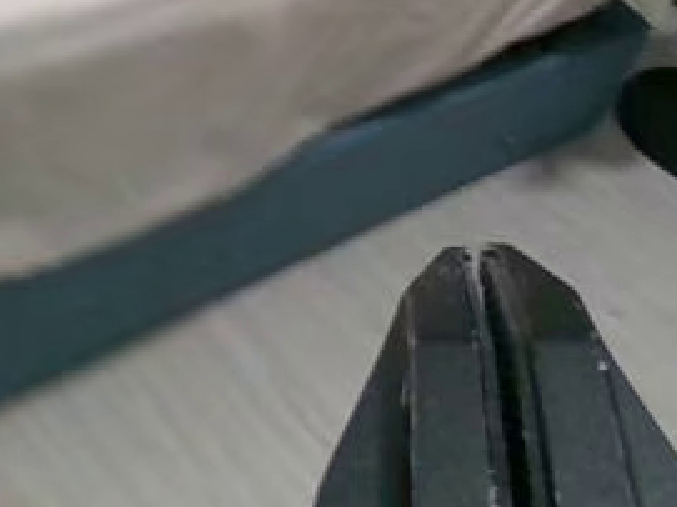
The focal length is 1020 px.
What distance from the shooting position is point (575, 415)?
0.079 metres

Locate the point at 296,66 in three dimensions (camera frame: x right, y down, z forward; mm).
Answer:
(-40, -178, 964)

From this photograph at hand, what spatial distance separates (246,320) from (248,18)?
0.377 metres

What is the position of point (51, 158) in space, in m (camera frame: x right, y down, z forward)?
(-0.237, -0.079, 0.849)

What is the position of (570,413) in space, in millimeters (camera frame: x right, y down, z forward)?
(18, 12, 80)

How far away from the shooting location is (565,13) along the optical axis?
1.205 metres

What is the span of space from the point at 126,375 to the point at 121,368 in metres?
0.012

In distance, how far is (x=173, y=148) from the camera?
929mm

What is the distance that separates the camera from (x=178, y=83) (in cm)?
88.9

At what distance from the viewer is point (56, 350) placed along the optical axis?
1.011 m

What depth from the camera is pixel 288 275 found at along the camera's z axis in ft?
3.954

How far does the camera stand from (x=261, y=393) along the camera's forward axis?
1076mm

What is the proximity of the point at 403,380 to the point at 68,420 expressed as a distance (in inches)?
38.86

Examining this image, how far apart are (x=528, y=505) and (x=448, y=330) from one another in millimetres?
18

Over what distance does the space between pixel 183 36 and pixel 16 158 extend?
0.170 metres

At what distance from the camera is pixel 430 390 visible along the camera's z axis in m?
0.081

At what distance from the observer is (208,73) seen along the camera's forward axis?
90.2 centimetres
